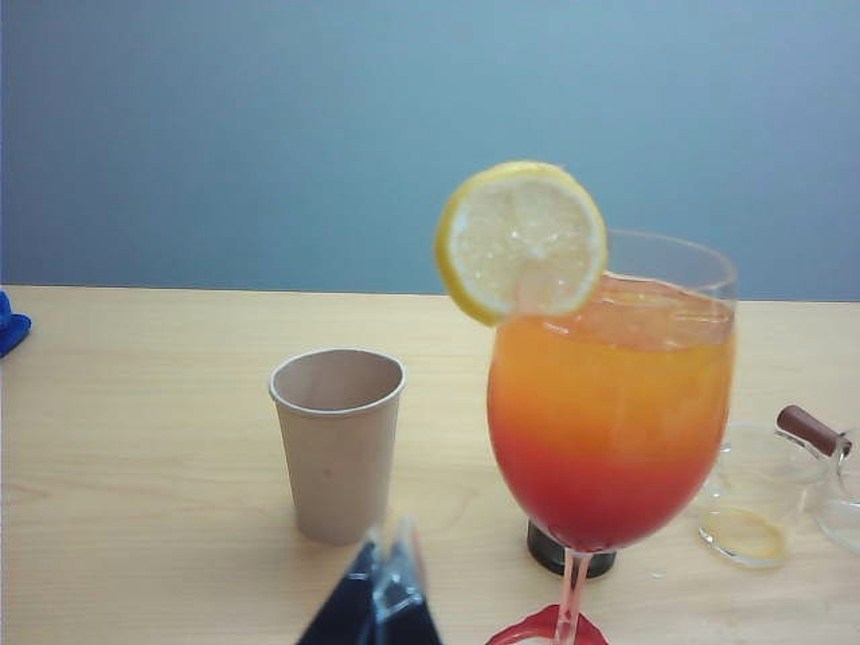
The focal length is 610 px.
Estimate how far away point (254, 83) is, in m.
0.642
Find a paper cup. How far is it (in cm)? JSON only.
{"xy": [337, 442], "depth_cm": 31.3}
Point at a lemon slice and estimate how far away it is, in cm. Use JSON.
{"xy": [520, 242], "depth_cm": 18.2}
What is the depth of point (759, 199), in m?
0.716
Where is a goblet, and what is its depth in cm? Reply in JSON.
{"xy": [612, 417], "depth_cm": 17.0}
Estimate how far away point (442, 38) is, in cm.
63.3
